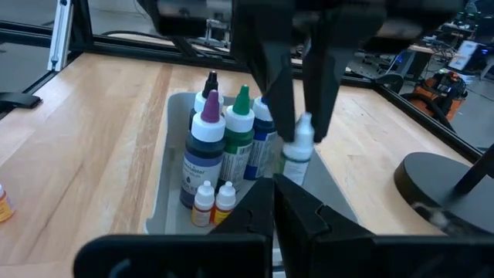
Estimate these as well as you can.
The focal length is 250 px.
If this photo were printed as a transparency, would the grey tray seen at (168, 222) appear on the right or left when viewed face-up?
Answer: left
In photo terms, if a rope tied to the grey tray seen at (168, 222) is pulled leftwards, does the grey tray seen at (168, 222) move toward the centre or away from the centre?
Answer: away from the centre
